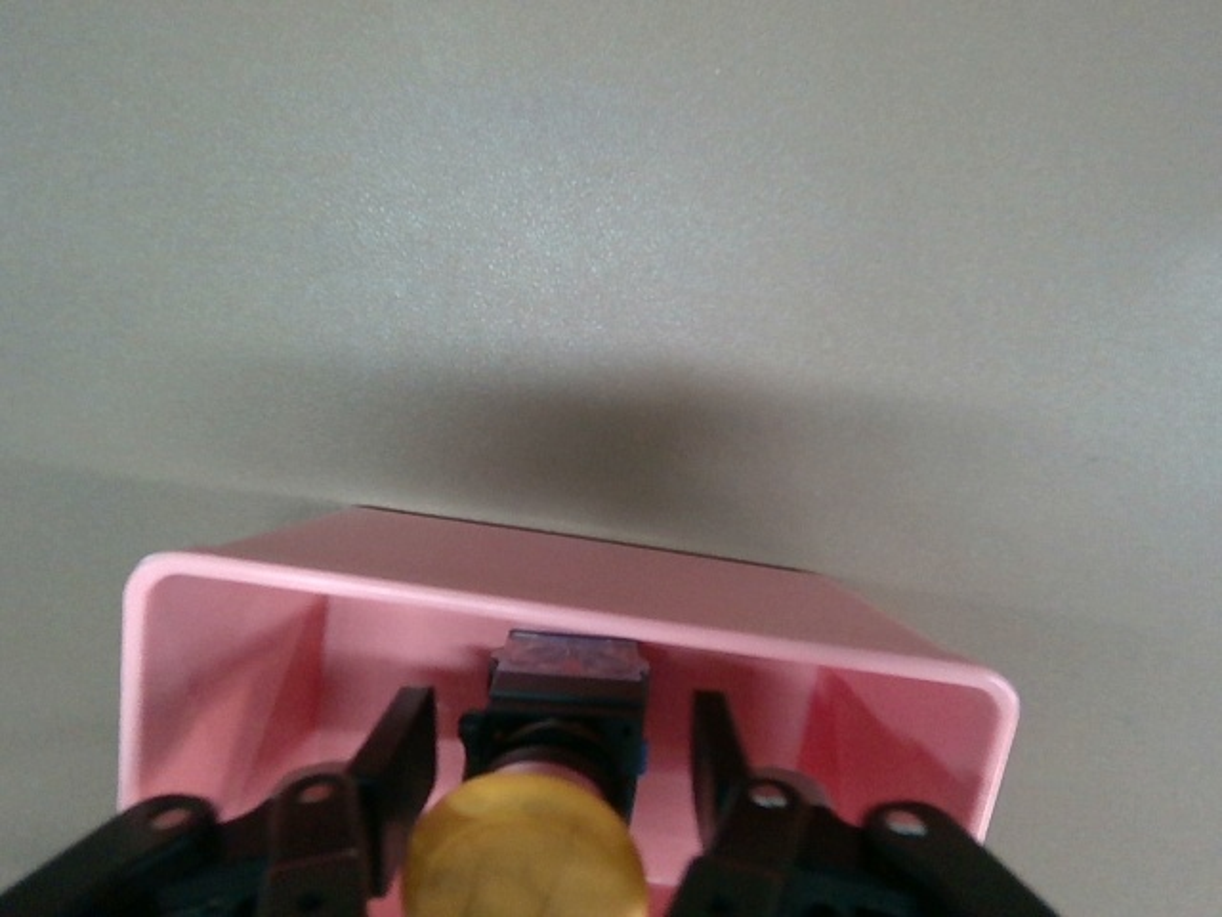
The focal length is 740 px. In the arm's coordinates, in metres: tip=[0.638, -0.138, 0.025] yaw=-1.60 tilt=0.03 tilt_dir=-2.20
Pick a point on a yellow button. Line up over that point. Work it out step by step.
Yellow button: pixel (526, 841)
Going straight down, the gripper lands at: (567, 730)
Gap right in the image ≈ -0.004 m
Gap up in the image ≈ 0.012 m, after correcting for the viewing angle (in raw pixels, the point is below the landing spot)
Image right, in the arm's axes = (cos(yaw), sin(yaw)) = (cos(-1.60), sin(-1.60)) = (-0.029, -1.000)
Image up, in the arm's axes = (-sin(yaw), cos(yaw)) = (1.000, -0.029)
Move = gap right × image right + gap up × image up = -0.004 × (-0.029, -1.000) + 0.012 × (1.000, -0.029) = (0.012, 0.004) m
New position = tip + move = (0.638, -0.138) + (0.012, 0.004) = (0.650, -0.134) m
Length of the move = √(0.012² + 0.004²) = 0.013 m
Lined up before moving (within 0.02 m)? 0.013 < 0.02, so yes
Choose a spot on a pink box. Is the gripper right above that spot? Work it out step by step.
Pink box: pixel (210, 652)
Going straight down, the gripper lands at: (567, 730)
Gap right in the image ≈ -0.063 m
Gap up in the image ≈ 0.029 m
Image right, in the arm's axes = (cos(yaw), sin(yaw)) = (cos(-1.60), sin(-1.60)) = (-0.029, -1.000)
Image up, in the arm's axes = (-sin(yaw), cos(yaw)) = (1.000, -0.029)
Move = gap right × image right + gap up × image up = -0.063 × (-0.029, -1.000) + 0.029 × (1.000, -0.029) = (0.031, 0.062) m
New position = tip + move = (0.638, -0.138) + (0.031, 0.062) = (0.669, -0.076) m
Length of the move = √(0.031² + 0.062²) = 0.069 m
Lined up (within 0.02 m)? 0.069 ≥ 0.02, so no
